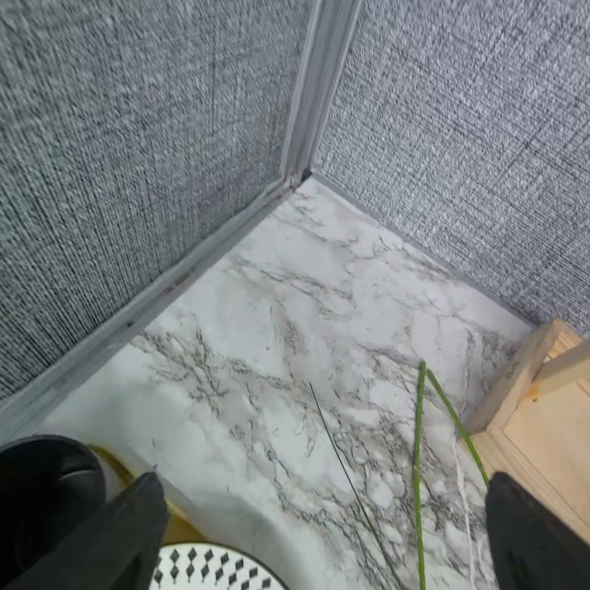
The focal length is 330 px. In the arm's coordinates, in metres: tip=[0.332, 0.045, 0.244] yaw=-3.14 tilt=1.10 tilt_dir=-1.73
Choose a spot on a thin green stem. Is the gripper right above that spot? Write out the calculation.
Thin green stem: at (433, 382)
Going straight down, the gripper lands at: (235, 525)
Offset right in the picture ~ 0.220 m
Offset up in the picture ~ 0.142 m
Picture right, in the arm's axes = (cos(yaw), sin(yaw)) = (cos(-3.14), sin(-3.14)) = (-1.000, -0.002)
Picture up, in the arm's axes = (-sin(yaw), cos(yaw)) = (0.002, -1.000)
Move = offset right * picture right + offset up * picture up = 0.220 * (-1.000, -0.002) + 0.142 * (0.002, -1.000) = (-0.220, -0.142) m
Target = tip + move = (0.332, 0.045) + (-0.220, -0.142) = (0.112, -0.097) m
Length of the move = sqrt((-0.220)**2 + (-0.142)**2) = 0.262 m
Lined up (within 0.02 m)? 0.262 >= 0.02, so no
